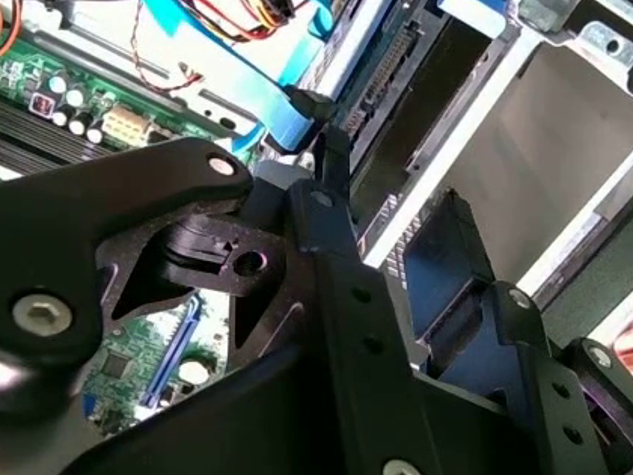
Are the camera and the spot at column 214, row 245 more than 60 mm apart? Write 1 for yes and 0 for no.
1

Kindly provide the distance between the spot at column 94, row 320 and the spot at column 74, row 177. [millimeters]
28 mm

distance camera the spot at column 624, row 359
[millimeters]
390 mm

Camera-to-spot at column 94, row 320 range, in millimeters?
69 mm

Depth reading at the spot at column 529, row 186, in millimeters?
233 mm

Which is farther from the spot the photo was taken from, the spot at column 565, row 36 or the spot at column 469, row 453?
the spot at column 565, row 36

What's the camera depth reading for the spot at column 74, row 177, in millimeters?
88 mm

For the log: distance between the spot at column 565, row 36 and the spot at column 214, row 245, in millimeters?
106 mm

